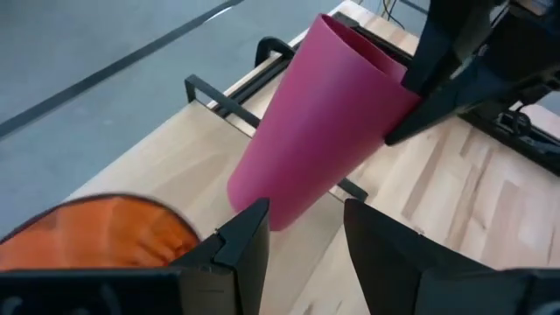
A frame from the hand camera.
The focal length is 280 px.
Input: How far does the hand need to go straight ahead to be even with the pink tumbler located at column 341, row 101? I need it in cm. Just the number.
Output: 4.1
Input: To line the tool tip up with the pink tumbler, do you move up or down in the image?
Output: up
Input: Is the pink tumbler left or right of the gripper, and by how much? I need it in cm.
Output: right by 1.8
